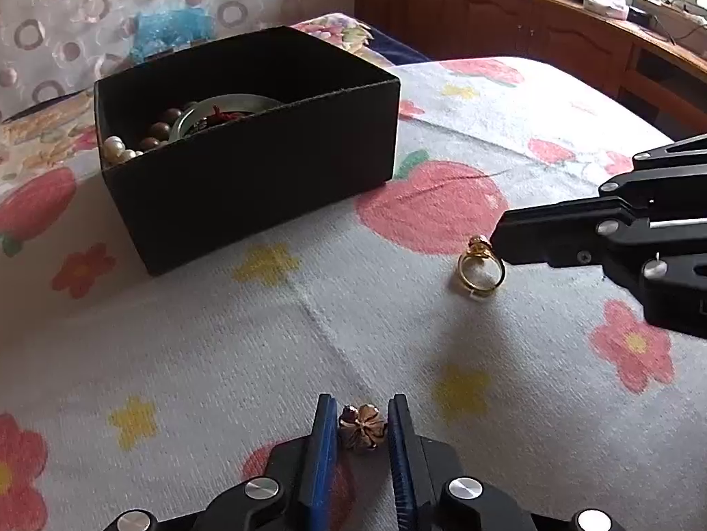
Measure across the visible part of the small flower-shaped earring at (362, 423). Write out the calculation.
True size ~ 1.3 cm
Edge pixels: (361, 405), (364, 449)
Size in the image = sqrt((364 - 361)**2 + (449 - 405)**2) = 44 px
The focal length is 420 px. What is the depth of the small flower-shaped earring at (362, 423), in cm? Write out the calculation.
Depth = focal length * true size / size in the image = 420 * 1.3 / 44 = 12.4 cm
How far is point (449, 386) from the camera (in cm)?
13.8
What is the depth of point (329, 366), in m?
0.14
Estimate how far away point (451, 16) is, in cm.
139.5
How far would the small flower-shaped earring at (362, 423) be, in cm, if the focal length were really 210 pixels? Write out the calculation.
Depth = focal length * true size / size in the image = 210 * 1.3 / 44 = 6.2 cm
